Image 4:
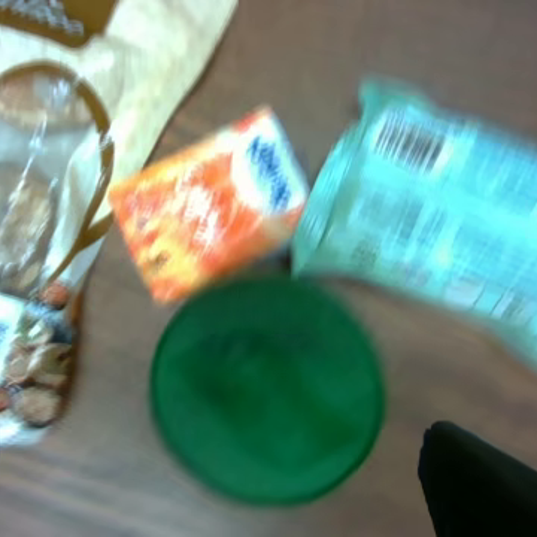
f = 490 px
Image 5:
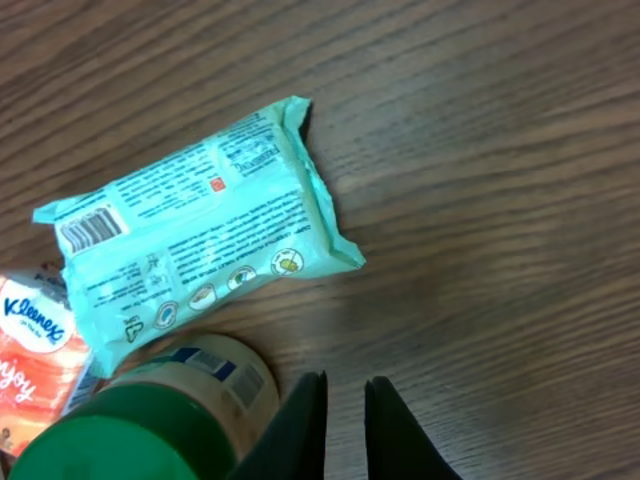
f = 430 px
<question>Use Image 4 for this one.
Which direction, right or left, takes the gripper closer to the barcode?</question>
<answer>right</answer>
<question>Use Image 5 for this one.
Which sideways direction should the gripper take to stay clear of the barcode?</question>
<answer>right</answer>
